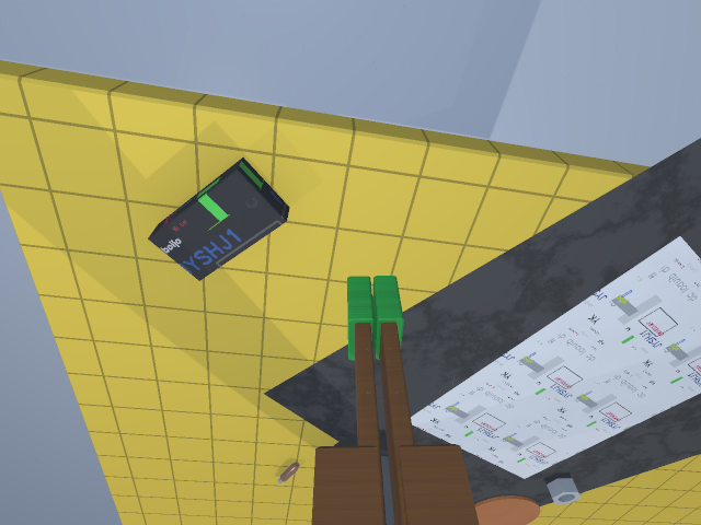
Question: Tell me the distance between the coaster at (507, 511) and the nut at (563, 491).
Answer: Somewhere around 0.095 m.

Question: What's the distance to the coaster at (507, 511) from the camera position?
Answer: Approximately 0.560 m.

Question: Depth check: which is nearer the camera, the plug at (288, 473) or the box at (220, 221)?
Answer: The box sits closer.

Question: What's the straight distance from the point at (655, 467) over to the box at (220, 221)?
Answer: ~0.595 m

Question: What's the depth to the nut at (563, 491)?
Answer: Looks like 0.503 m.

